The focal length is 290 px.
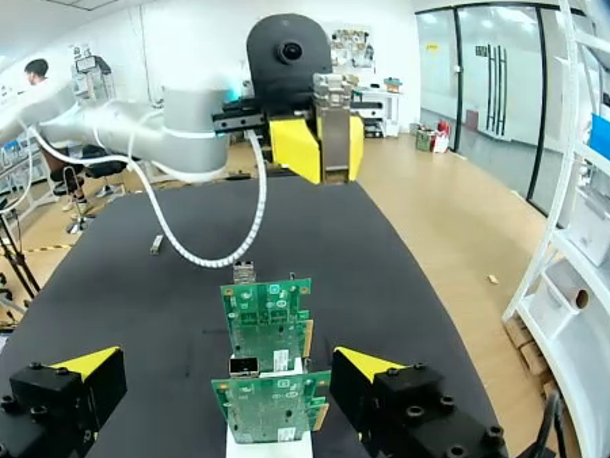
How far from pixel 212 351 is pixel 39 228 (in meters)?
3.252

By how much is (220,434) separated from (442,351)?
0.271 m

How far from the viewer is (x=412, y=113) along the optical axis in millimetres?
4423

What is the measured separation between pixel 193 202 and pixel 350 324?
1.534ft

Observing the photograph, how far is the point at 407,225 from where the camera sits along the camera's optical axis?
6.732ft

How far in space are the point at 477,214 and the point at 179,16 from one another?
4.366 metres

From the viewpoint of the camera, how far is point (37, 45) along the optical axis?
2373 mm

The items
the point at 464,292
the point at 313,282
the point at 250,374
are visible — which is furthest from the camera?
the point at 464,292

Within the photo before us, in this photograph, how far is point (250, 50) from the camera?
0.626ft

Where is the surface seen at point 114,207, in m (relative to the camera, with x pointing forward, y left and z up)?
(0.637, 0.497, 0.066)

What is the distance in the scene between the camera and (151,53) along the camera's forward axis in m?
3.162

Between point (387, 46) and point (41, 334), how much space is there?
16.508ft

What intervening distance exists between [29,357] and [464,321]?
5.386 ft

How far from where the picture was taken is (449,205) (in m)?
2.346

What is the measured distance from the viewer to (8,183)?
9.615ft

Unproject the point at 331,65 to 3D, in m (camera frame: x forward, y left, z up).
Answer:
(0.208, -0.028, 0.133)

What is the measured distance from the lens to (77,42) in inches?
105.38

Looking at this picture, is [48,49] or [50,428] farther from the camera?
[48,49]

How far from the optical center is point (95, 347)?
0.920 ft

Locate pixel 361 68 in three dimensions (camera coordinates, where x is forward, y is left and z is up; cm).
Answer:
(393.3, -100.4, 248.6)

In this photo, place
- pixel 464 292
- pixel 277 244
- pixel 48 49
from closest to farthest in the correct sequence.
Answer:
1. pixel 277 244
2. pixel 464 292
3. pixel 48 49

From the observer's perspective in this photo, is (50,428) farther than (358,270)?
No

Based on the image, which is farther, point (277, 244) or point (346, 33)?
point (346, 33)
